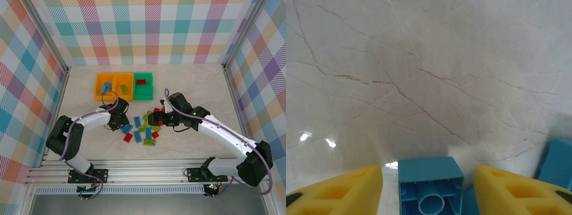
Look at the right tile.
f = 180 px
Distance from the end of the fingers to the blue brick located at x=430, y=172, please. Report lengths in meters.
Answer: 0.006
